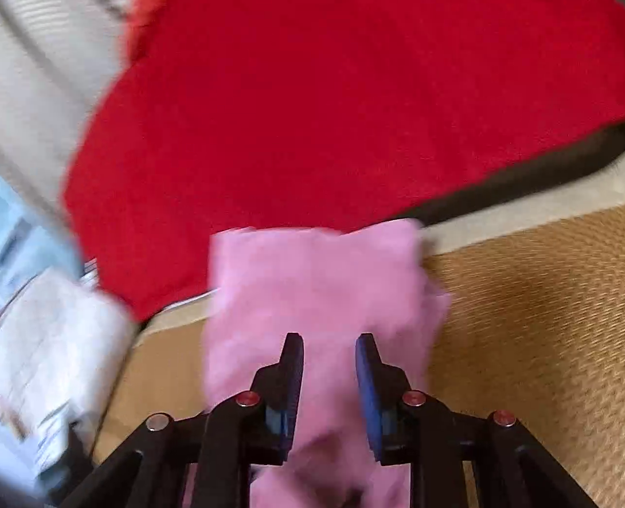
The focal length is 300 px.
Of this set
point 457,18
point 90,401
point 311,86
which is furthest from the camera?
point 90,401

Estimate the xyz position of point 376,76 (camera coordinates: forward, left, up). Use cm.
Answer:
(27.9, -6.7, 19.2)

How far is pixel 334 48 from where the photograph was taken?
0.947 ft

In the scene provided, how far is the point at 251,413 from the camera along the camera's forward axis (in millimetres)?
71

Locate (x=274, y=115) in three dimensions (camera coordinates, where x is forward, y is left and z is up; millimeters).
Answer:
(352, 49, 176)

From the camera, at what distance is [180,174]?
18.07 inches

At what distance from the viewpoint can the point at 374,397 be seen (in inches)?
3.10

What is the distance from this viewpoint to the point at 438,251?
23.9cm

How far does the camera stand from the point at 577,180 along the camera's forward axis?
183 mm

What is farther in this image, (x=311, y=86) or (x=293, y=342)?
(x=311, y=86)

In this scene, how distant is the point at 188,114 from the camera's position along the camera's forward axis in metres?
0.417

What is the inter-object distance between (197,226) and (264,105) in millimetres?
226

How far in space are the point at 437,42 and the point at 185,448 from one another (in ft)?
1.185

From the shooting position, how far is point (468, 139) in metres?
0.256

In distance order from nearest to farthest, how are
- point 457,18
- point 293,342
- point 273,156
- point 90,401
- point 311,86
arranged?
point 293,342 → point 457,18 → point 311,86 → point 273,156 → point 90,401

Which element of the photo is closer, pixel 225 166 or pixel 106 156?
pixel 225 166

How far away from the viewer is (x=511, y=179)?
235 mm

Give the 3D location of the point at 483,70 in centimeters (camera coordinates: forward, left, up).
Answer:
(22.5, -17.0, 18.7)

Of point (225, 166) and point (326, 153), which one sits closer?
point (326, 153)

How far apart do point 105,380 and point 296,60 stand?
72.4 centimetres

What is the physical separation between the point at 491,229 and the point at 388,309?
0.400 ft

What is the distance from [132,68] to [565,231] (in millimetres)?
712

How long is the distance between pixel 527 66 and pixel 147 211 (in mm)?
637
